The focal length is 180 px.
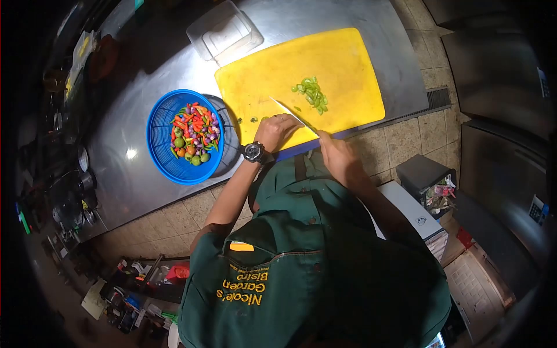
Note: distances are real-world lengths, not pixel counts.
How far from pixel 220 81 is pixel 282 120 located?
8.98 inches

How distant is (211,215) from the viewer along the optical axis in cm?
36.7

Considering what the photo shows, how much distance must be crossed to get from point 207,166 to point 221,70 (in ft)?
0.951

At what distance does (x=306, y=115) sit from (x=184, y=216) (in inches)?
67.40

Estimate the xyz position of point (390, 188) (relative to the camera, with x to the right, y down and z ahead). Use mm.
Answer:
(772, 108, 1186)

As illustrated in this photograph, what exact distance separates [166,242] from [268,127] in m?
2.265

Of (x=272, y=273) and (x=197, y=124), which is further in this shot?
(x=197, y=124)

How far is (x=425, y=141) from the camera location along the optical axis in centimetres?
127.2

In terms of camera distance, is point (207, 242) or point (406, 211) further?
point (406, 211)

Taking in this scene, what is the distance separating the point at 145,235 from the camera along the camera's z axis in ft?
5.829

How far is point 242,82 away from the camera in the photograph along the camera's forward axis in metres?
0.443

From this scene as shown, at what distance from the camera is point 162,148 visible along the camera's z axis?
1.544 ft

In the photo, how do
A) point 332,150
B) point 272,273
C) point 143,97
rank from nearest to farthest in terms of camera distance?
point 272,273 < point 332,150 < point 143,97

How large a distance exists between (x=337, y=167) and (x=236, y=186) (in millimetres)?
231

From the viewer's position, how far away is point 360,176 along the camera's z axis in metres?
0.364

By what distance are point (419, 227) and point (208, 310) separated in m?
1.150

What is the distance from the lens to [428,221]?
844 mm

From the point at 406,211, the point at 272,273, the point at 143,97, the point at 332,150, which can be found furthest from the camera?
the point at 406,211

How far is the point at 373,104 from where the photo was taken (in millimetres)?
456

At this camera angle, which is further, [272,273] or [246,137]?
[246,137]

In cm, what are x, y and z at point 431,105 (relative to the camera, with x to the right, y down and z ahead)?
(130.2, -62.8, 114.4)

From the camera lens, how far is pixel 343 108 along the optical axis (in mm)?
468

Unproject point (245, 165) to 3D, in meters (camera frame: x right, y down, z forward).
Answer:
(-0.106, -0.020, 0.427)
